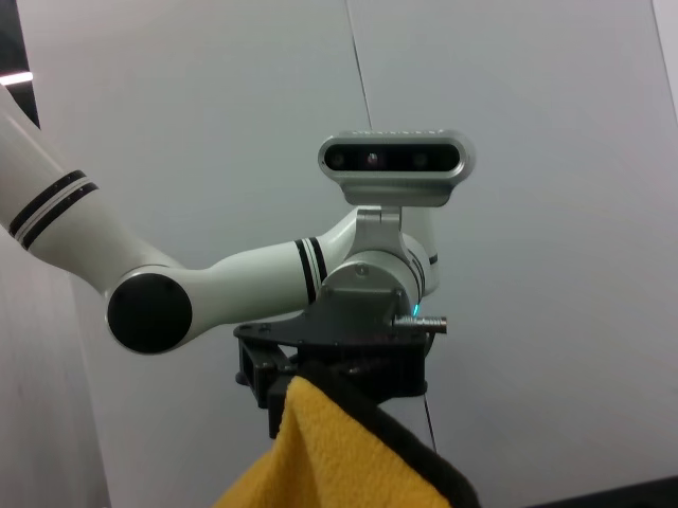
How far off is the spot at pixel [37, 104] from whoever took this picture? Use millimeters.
It's roughly 770mm from the lens.
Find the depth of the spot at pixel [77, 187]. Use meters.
The depth is 0.465m.
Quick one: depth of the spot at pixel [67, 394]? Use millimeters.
Roughly 2050mm.
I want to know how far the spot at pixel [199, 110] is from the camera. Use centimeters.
It's 78.6cm away.
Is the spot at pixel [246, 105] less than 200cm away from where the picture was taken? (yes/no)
Yes
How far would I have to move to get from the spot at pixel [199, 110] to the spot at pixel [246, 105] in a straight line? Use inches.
roughly 2.2in
